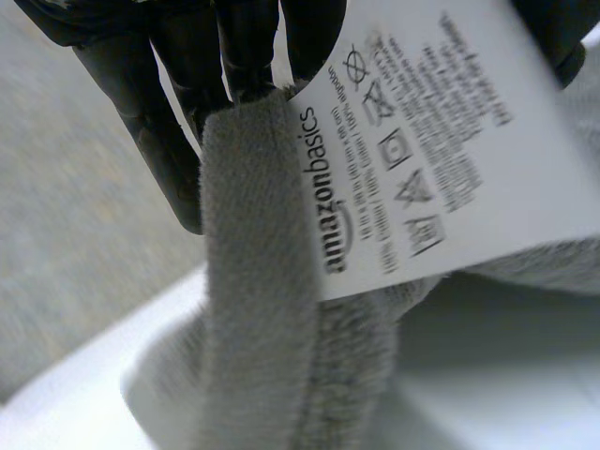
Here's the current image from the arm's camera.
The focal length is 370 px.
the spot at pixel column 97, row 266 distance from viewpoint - 21 in.
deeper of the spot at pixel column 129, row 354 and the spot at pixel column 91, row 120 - The spot at pixel column 91, row 120.
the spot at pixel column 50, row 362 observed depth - 21 in.
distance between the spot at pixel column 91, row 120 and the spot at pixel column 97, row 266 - 8 in.
